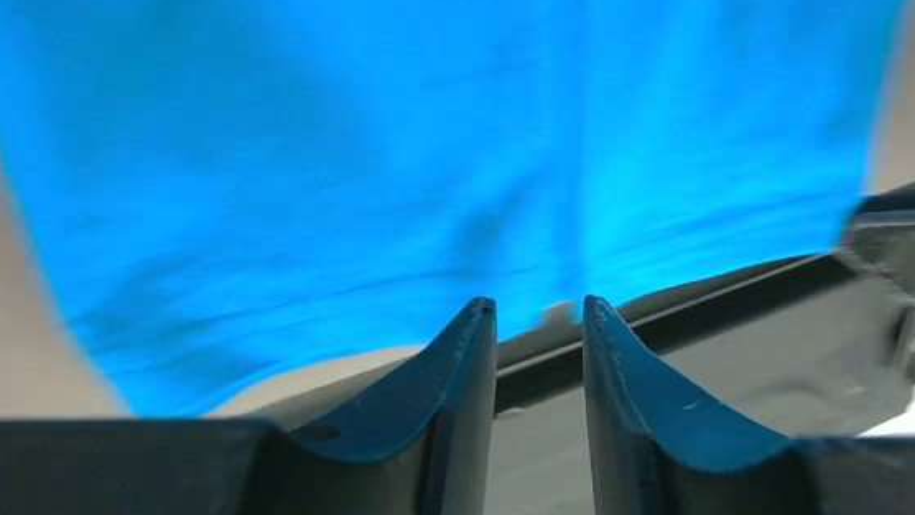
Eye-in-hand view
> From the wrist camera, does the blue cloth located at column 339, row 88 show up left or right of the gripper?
left
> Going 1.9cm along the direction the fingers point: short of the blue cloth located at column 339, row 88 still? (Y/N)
Y
